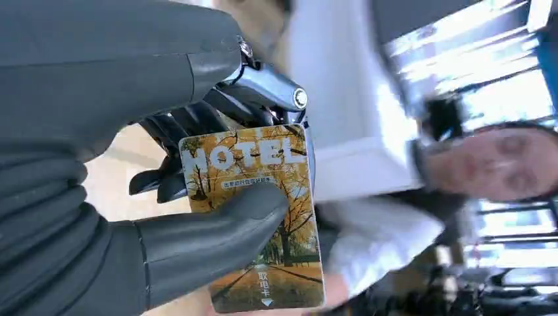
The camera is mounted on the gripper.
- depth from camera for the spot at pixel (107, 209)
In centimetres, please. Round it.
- 31 centimetres
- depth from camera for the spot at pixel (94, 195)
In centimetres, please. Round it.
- 30 centimetres
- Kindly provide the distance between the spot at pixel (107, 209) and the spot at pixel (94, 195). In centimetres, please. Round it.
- 2 centimetres
